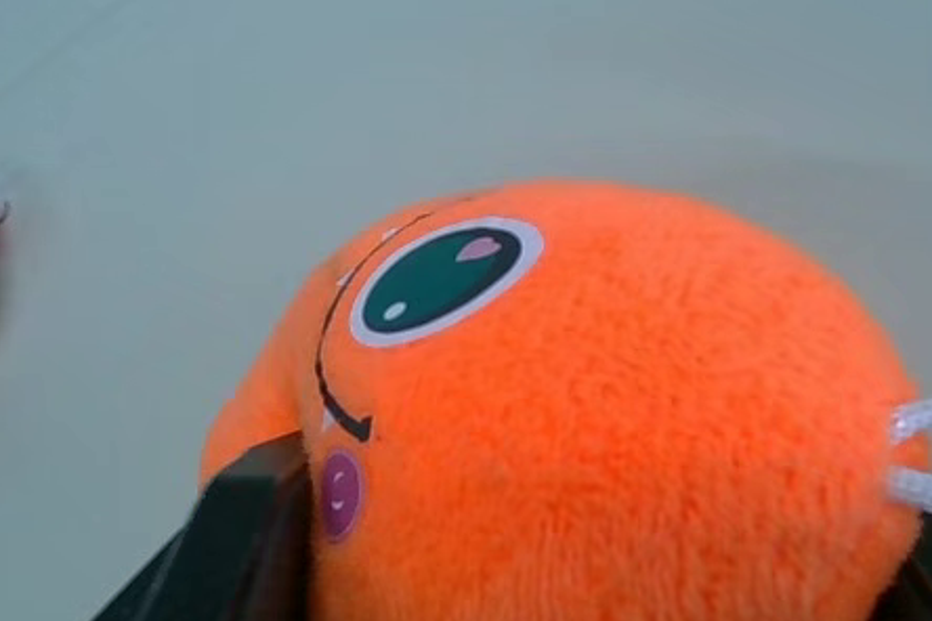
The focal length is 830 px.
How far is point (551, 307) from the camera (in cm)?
7.4
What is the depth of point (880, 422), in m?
0.066
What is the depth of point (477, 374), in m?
0.071
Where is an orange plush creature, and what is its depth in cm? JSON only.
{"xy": [590, 412], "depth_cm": 6.6}
